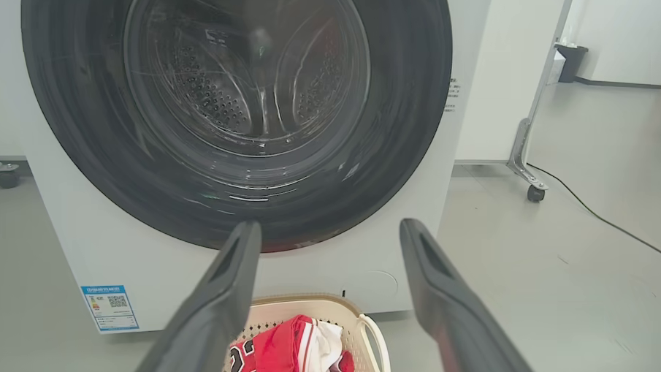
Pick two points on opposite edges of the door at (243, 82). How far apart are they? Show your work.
Physical span ≈ 42.4 cm
Endpoints: (31, 82), (447, 82)
Span in the image = 447 - 31 = 416 px
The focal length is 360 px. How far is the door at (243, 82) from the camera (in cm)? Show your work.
Distance = focal length * physical span / span in the image = 360 * 42.4 / 416 = 36.7 cm
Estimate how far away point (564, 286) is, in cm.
83.2
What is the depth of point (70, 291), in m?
0.66
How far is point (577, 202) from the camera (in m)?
1.18
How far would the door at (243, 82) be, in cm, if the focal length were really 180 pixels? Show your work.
Distance = focal length * physical span / span in the image = 180 * 42.4 / 416 = 18.3 cm
